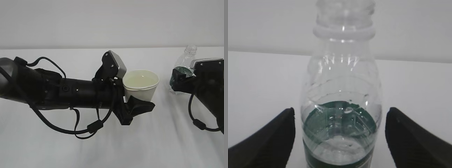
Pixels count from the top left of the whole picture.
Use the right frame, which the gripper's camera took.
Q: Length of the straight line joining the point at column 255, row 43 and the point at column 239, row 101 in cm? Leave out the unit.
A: 22.2
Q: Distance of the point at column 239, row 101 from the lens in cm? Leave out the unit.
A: 27.5
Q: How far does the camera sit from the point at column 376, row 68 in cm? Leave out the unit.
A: 37.4
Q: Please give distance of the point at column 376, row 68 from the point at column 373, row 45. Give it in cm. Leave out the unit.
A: 8.4
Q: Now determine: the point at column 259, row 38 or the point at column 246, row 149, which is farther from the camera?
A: point at column 259, row 38
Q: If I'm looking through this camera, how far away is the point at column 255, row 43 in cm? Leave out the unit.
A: 44.7
